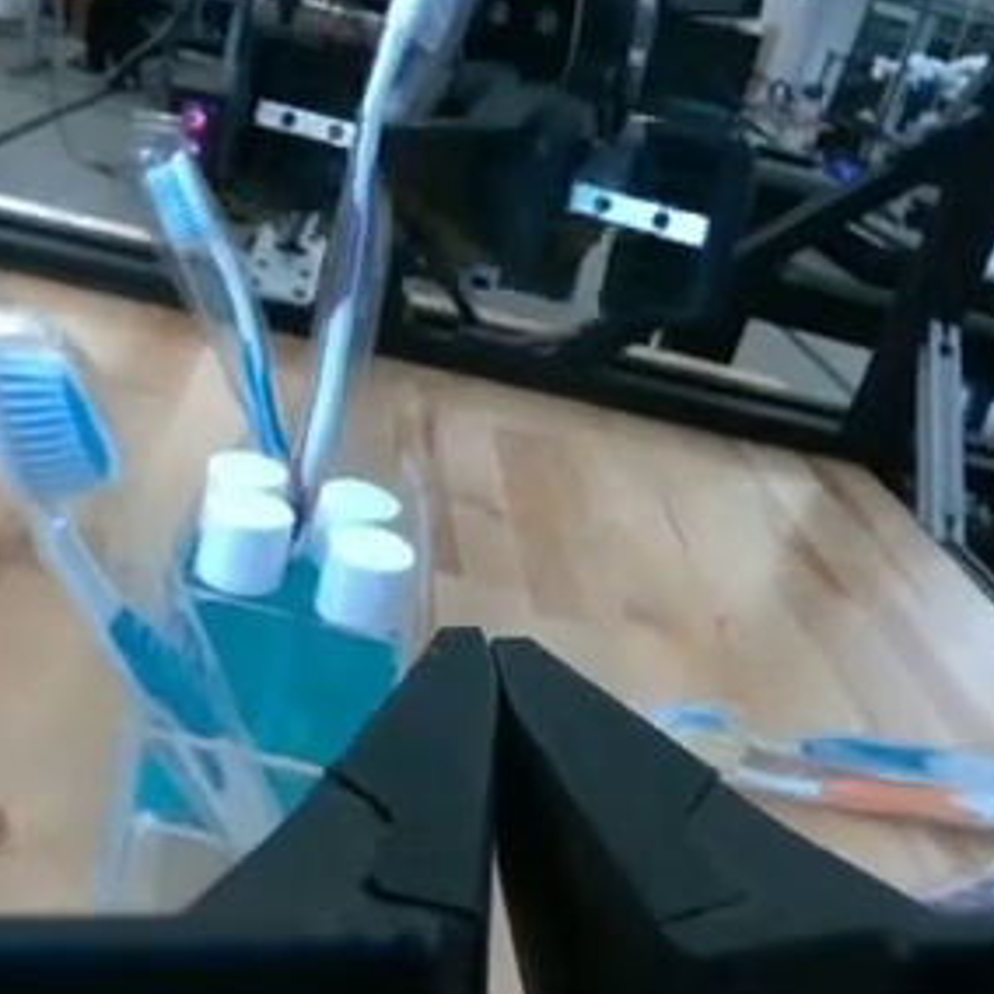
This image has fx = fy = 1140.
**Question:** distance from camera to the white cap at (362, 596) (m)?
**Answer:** 0.289 meters.

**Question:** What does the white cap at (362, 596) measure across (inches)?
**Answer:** 0.9 inches.

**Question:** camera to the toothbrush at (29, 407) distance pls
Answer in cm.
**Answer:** 17.1 centimeters.

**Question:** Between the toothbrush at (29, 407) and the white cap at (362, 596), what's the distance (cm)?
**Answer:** 13.4 centimeters.

